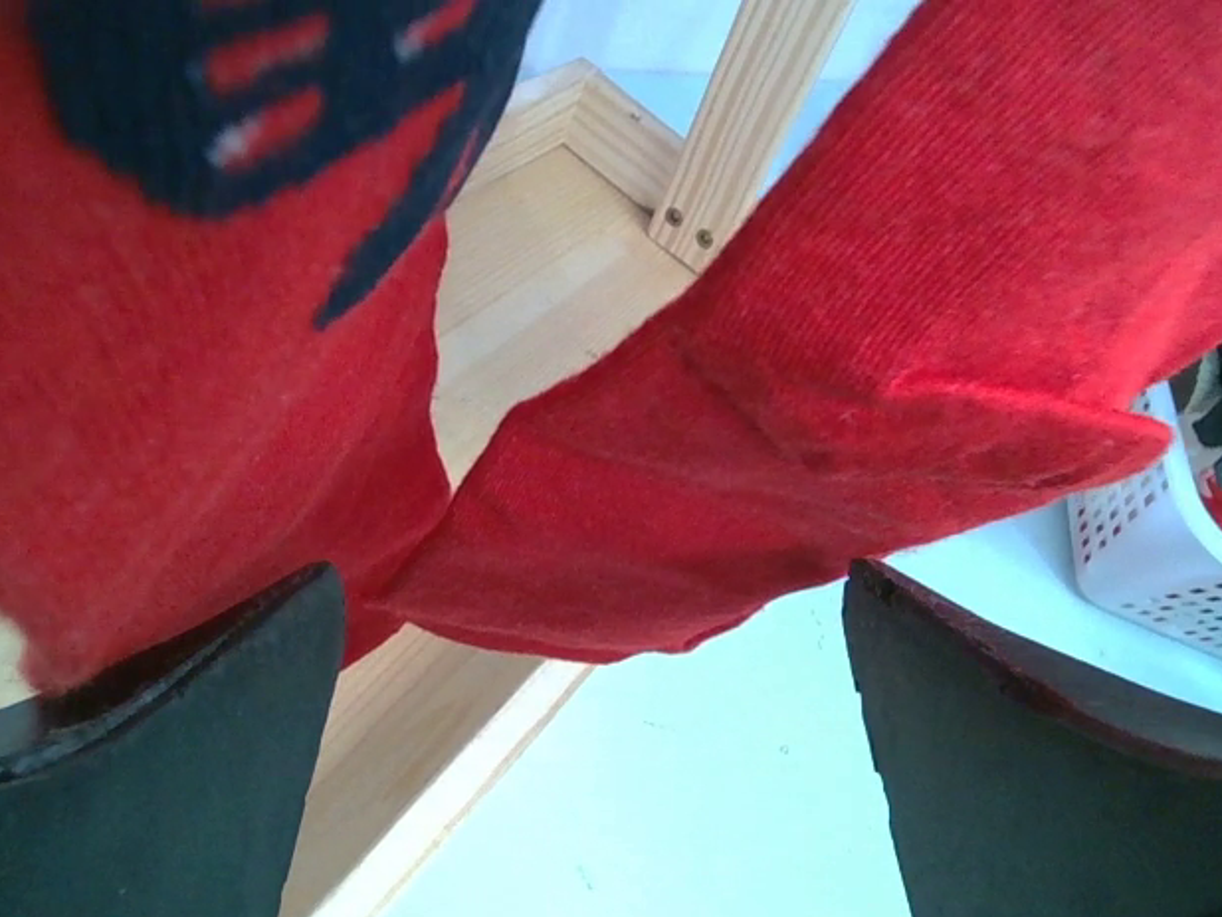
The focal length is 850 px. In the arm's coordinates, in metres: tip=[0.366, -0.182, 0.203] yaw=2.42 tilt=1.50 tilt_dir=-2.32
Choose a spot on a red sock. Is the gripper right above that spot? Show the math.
Red sock: at (1096, 169)
Where the gripper would land: (593, 580)
Error right in the image: about 0.004 m
Error up in the image: about -0.019 m (as if seen from straight overhead; perspective puts the point's pixel above the landing spot)
Image right, in the arm's axes = (cos(yaw), sin(yaw)) = (cos(2.42), sin(2.42)) = (-0.751, 0.661)
Image up, in the arm's axes = (-sin(yaw), cos(yaw)) = (-0.661, -0.751)
Move = error right * image right + error up * image up = 0.004 * (-0.751, 0.661) + (-0.019) * (-0.661, -0.751) = (0.010, 0.017) m
New position = tip + move = (0.366, -0.182) + (0.010, 0.017) = (0.376, -0.165) m
Length of the move = sqrt(0.010^2 + 0.017^2) = 0.01972 m
Lined up (within 0.02 m)? 0.01972 < 0.02, so yes
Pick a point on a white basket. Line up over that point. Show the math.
White basket: at (1167, 573)
Where the gripper would land: (593, 580)
Error right in the image: about 0.342 m
Error up in the image: about 0.130 m
Image right, in the arm's axes = (cos(yaw), sin(yaw)) = (cos(2.42), sin(2.42)) = (-0.751, 0.661)
Image up, in the arm's axes = (-sin(yaw), cos(yaw)) = (-0.661, -0.751)
Move = error right * image right + error up * image up = 0.342 * (-0.751, 0.661) + 0.130 * (-0.661, -0.751) = (-0.343, 0.128) m
New position = tip + move = (0.366, -0.182) + (-0.343, 0.128) = (0.023, -0.054) m
Length of the move = sqrt((-0.343)^2 + 0.128^2) = 0.366 m
Lined up to begin with (within 0.02 m)? 0.366 >= 0.02, so no
